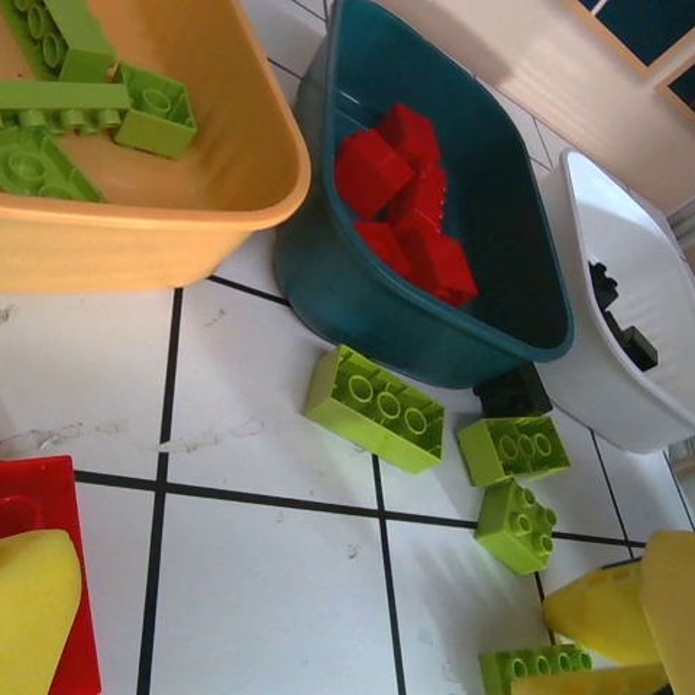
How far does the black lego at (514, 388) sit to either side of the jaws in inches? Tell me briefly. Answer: I'd say 3.5 in to the right.
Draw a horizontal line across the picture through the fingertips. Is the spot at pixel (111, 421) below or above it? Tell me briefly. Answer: The spot at pixel (111, 421) appears above the fingertips in the picture.
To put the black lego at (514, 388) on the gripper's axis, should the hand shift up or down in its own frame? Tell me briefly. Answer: The gripper should go down.
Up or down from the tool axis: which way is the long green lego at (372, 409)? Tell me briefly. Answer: Move the gripper down.
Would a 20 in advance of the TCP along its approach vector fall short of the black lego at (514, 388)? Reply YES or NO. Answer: NO.
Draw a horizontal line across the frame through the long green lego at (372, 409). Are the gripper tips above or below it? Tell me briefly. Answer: In the frame, the gripper tips are below the long green lego at (372, 409).
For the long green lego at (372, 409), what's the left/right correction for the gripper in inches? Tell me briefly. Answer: Approximately 0.3 in to the right.
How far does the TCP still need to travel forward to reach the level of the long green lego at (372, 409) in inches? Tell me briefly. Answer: 5.8 in forward.
